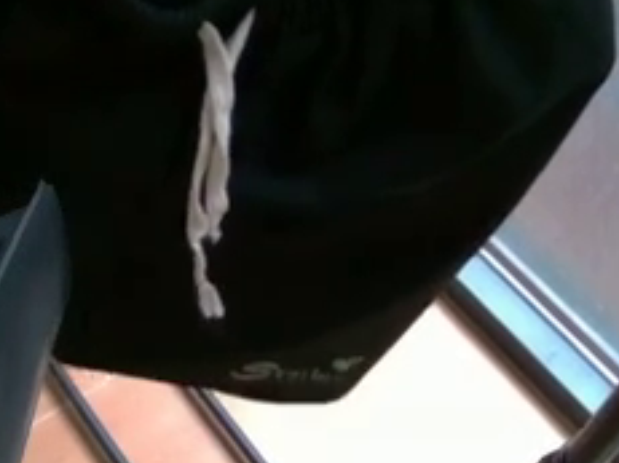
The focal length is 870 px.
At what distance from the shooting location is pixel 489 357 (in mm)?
1476

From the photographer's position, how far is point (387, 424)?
138.8cm

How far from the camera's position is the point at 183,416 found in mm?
1358

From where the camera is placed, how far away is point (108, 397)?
1.36 meters
